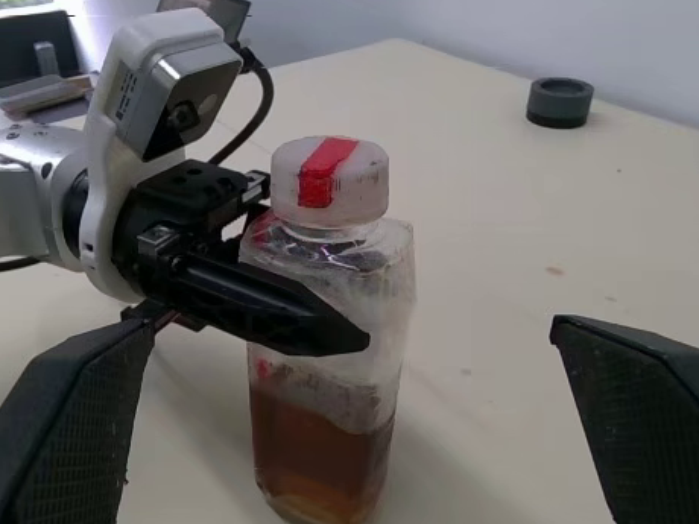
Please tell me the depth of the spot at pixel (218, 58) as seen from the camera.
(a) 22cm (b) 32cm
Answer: (a) 22cm
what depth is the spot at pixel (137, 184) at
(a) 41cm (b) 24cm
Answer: (b) 24cm
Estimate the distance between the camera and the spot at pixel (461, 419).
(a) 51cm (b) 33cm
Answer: (b) 33cm
